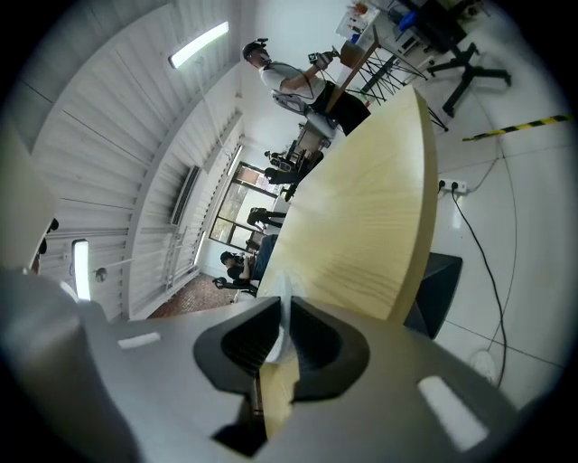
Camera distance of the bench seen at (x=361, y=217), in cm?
approx. 15.9 centimetres
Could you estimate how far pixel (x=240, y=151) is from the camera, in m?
approx. 4.751 metres
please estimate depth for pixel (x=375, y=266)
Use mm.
approx. 114 millimetres
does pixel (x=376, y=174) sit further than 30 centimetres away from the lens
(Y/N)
N
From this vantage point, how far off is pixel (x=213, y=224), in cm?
approx. 496.6 centimetres
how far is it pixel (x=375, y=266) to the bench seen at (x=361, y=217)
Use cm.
approx. 6.8 centimetres
